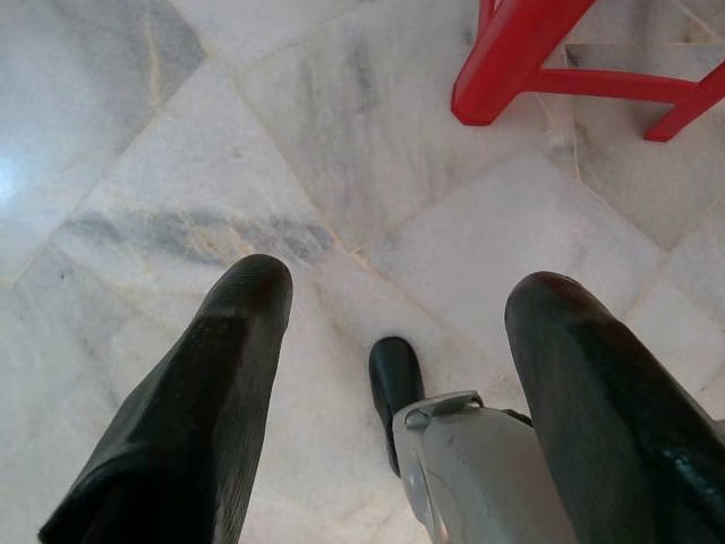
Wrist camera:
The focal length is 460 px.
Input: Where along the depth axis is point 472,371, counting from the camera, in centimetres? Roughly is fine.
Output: 67 centimetres
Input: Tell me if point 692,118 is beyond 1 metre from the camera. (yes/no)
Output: no
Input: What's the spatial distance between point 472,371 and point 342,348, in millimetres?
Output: 191 millimetres
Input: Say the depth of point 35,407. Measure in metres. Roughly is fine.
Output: 0.66 metres
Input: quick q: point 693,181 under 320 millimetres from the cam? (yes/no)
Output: no
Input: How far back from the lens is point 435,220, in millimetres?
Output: 682 millimetres
